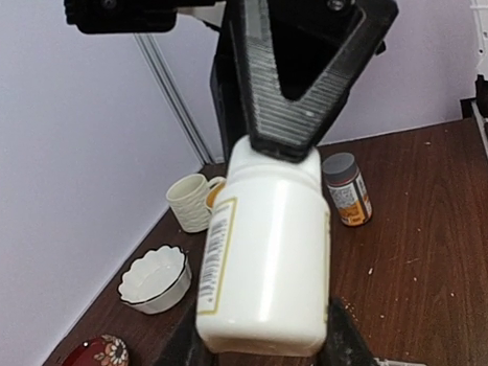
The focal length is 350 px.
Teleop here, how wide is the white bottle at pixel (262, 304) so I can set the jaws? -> ~1.2 inches.
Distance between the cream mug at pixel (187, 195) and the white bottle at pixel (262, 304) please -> ~26.2 inches.
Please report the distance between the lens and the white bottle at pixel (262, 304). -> ~2.6 inches.
